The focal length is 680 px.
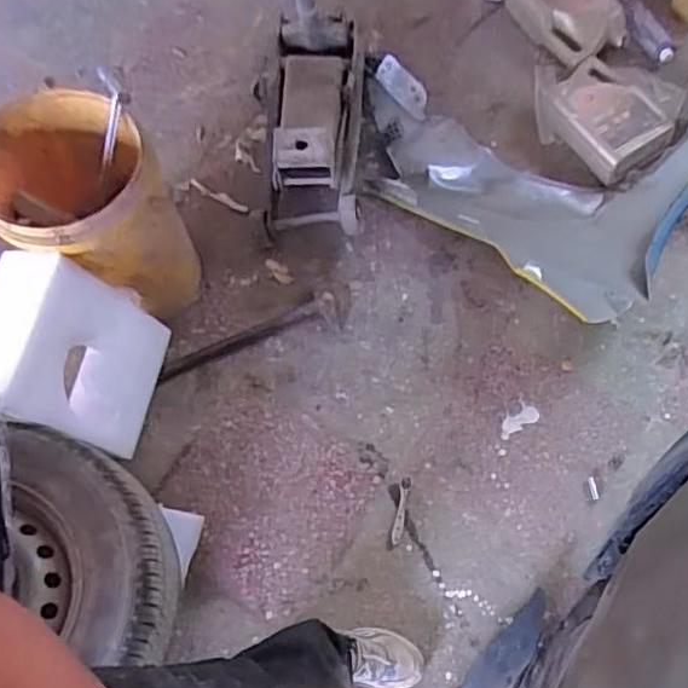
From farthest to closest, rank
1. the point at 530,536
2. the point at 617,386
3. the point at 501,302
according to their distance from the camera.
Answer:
1. the point at 501,302
2. the point at 617,386
3. the point at 530,536

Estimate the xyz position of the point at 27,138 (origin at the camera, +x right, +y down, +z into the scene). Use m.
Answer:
(-0.593, -0.374, 1.563)

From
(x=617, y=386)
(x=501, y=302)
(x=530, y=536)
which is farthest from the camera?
(x=501, y=302)

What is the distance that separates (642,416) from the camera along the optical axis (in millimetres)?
1421

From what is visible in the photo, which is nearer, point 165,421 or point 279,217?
point 165,421

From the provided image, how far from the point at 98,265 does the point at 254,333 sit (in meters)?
0.34

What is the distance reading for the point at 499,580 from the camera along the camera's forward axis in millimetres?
1278

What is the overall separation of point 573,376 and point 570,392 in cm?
3.9

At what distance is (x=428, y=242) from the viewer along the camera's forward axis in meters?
1.69

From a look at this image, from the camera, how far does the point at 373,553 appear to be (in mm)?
1345

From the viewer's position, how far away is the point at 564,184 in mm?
1690

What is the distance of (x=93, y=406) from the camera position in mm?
1483

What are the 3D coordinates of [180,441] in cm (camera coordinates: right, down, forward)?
(-33.3, 21.6, 150.2)

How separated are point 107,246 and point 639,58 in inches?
56.25

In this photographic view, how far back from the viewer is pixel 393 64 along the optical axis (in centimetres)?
181.2

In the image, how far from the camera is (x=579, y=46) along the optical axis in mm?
1879

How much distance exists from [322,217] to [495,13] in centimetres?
81.0

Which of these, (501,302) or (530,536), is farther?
(501,302)

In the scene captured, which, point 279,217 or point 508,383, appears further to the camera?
point 279,217

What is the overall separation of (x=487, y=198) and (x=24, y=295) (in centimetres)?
101.6

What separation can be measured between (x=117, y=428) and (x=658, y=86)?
163.6cm

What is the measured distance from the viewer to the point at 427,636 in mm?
1233

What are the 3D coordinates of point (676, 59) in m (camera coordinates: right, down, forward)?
(0.894, -0.744, 1.872)
